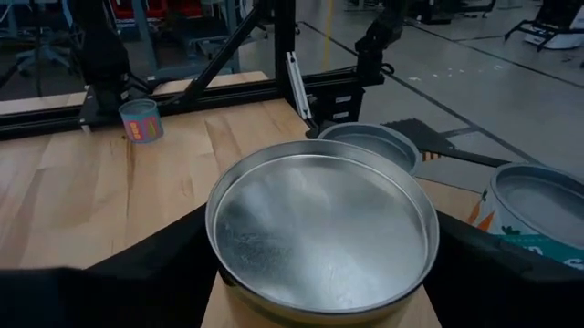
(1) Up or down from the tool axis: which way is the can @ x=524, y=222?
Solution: Go down.
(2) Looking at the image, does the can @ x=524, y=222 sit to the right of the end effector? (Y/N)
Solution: Y
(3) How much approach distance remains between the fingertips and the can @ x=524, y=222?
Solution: Estimated 3 centimetres.
